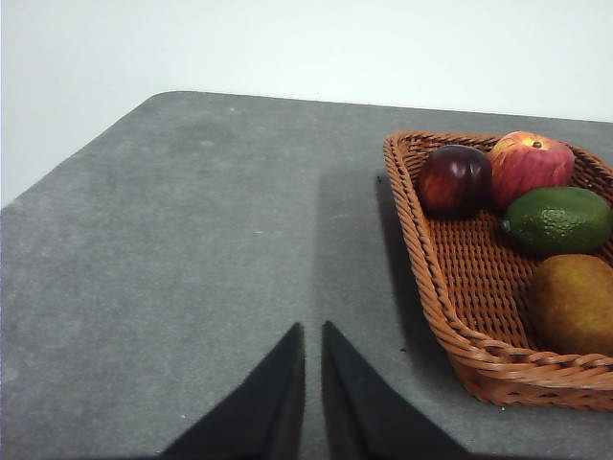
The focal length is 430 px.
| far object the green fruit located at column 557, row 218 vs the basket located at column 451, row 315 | The green fruit. |
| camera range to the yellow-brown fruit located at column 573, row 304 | 246 mm. |
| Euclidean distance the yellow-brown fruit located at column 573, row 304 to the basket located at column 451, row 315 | 86 mm. |
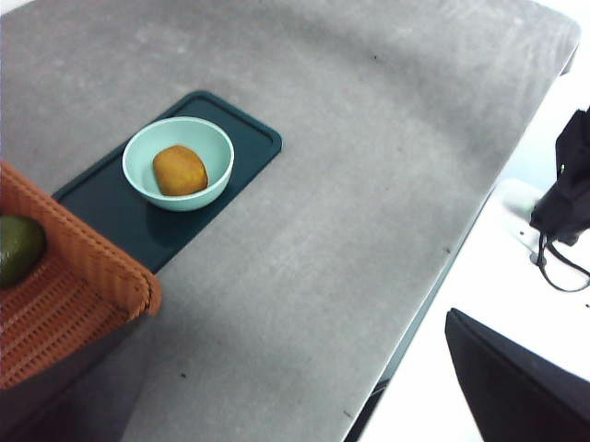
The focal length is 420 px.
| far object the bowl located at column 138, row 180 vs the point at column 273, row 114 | The point at column 273, row 114. |
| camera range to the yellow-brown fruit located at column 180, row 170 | 472 mm. |
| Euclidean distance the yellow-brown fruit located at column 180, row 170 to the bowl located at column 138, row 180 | 53 mm. |
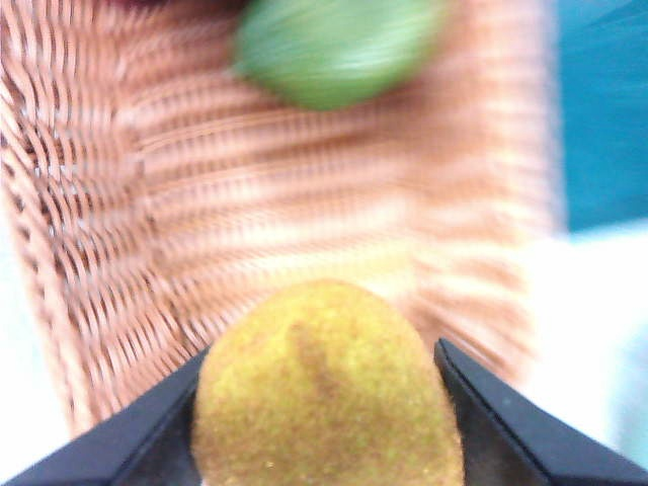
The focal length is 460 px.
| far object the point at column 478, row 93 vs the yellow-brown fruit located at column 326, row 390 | The point at column 478, row 93. |
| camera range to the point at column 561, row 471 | 68 mm. |
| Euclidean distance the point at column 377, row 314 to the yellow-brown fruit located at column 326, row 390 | 18 mm. |
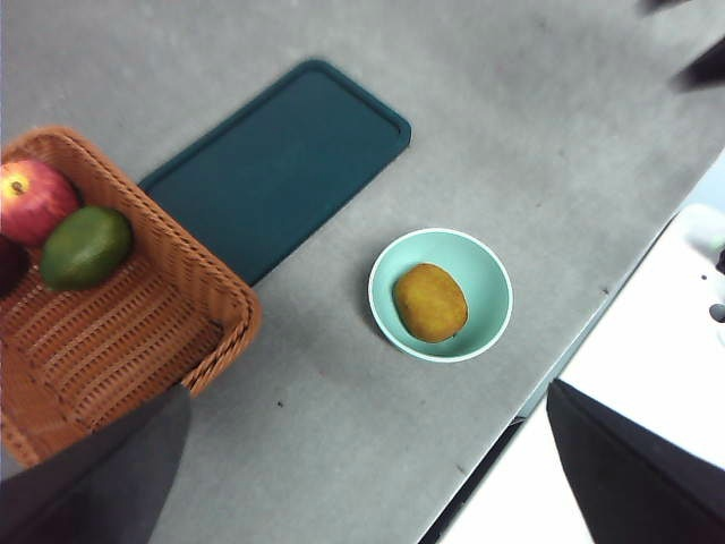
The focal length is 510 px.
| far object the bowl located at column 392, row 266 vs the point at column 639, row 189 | The point at column 639, row 189. |
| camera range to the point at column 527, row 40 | 636 mm. |
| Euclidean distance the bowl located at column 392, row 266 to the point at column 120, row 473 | 383 mm. |
